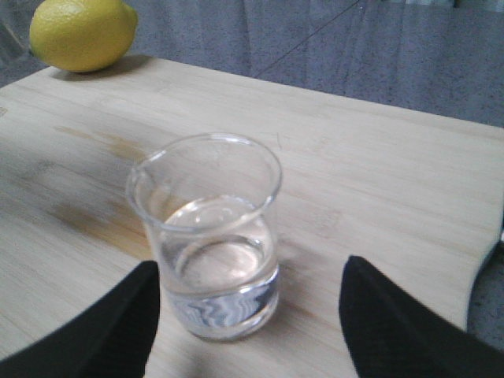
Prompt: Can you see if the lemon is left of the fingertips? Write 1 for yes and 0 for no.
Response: 1

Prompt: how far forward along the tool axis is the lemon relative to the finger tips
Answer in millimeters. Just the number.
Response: 230

